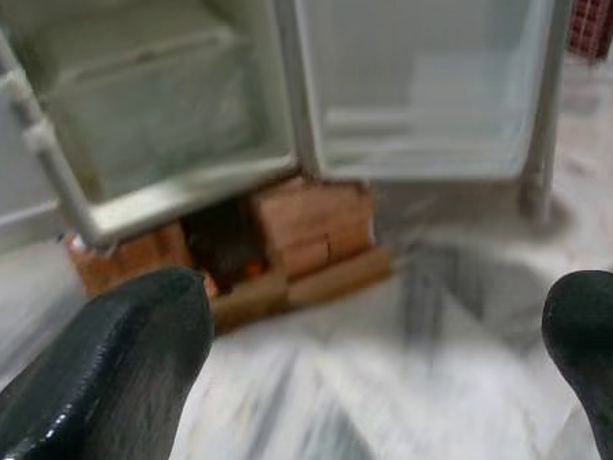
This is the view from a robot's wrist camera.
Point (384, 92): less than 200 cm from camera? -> Yes.
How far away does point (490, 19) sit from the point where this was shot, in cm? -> 82.0 cm.
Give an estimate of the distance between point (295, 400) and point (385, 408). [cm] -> 15.6 cm.
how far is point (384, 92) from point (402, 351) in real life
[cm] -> 45.6 cm.
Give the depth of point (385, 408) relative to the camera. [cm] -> 91.9 cm.
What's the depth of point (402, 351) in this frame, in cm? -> 100.0 cm.
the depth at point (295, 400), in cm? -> 95.4 cm.
